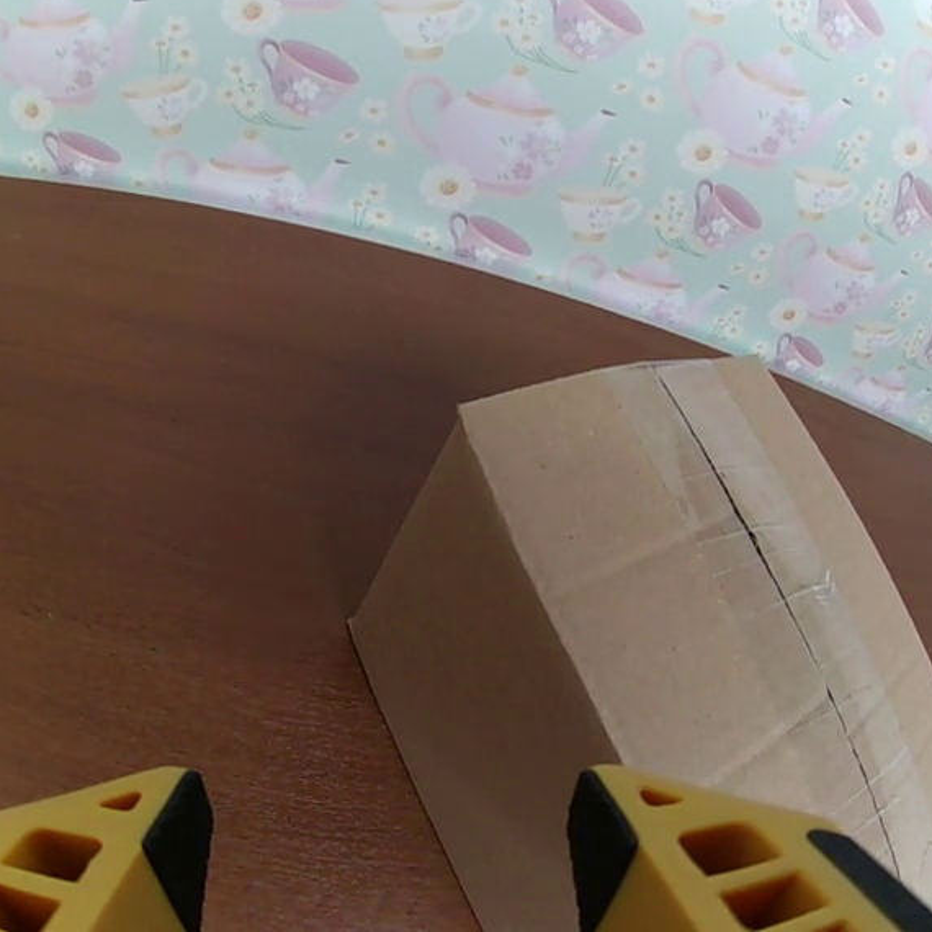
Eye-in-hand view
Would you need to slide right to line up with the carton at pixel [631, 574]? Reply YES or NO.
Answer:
YES
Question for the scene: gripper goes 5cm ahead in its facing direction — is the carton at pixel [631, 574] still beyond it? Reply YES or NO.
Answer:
YES
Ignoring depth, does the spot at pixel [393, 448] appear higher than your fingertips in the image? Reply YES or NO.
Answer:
YES
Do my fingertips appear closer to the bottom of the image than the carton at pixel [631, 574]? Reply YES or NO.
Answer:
YES
